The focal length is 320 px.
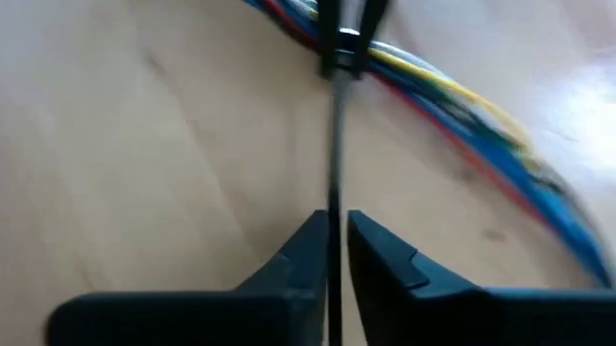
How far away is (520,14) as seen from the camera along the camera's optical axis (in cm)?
14.9

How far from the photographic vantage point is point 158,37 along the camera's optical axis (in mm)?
116

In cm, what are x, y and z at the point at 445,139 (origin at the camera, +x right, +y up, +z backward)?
(5.7, 1.4, -13.1)

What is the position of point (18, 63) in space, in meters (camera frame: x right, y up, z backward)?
(-0.096, 0.036, -0.106)

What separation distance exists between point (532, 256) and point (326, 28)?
0.403ft

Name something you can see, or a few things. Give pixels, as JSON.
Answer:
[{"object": "dark zip tie", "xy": [335, 141]}]

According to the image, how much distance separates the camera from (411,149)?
0.128 metres

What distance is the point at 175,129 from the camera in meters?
0.112

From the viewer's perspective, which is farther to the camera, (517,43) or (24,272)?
(517,43)

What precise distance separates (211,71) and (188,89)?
0.011 meters

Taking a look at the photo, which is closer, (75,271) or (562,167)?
(75,271)

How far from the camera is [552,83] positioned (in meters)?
0.146

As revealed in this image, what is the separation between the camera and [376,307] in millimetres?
75

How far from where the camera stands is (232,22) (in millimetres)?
122

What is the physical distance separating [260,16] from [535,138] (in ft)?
0.423

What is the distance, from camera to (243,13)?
12.3 cm

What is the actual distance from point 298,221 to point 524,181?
0.316 feet
